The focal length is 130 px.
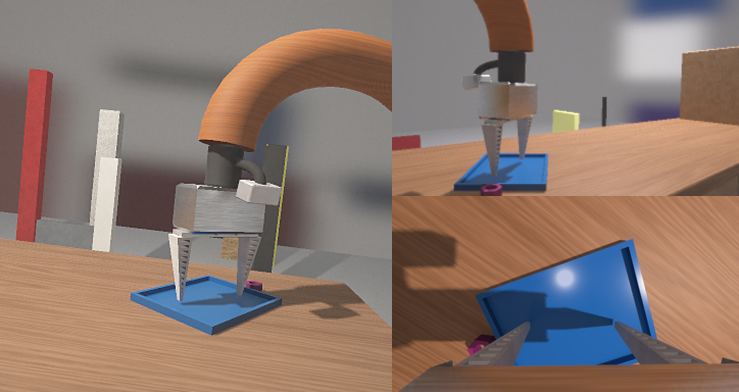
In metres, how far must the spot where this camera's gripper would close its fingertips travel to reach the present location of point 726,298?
0.181

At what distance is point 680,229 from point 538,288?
0.535 feet

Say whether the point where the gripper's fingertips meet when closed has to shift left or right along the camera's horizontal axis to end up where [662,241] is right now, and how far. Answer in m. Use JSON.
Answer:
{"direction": "right", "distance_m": 0.095}

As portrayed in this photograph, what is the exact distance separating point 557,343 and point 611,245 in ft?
0.414

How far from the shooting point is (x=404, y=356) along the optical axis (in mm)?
161

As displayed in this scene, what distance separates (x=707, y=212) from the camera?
0.137m

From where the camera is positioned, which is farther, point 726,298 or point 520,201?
point 726,298

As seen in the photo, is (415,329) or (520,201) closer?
(520,201)

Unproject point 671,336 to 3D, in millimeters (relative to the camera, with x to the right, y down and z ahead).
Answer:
(129, 52, 161)

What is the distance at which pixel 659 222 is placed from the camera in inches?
5.42

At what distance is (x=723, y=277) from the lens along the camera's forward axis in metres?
0.149

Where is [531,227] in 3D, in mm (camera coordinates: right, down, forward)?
(-35, -69, 137)

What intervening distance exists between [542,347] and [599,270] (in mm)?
112

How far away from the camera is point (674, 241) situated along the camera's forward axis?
14.1 cm

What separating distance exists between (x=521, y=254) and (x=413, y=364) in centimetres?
19.1

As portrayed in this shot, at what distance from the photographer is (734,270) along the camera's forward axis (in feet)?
0.485

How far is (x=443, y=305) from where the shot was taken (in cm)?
15.0

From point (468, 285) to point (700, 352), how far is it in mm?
288

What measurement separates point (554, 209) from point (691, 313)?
0.194m

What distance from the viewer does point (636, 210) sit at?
0.135 metres

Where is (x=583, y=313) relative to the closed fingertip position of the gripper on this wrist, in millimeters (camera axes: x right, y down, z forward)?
(12, -11, 4)

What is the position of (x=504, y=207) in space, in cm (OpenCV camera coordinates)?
(-6.1, -8.7, 13.3)

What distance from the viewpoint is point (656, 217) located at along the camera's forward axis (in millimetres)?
137
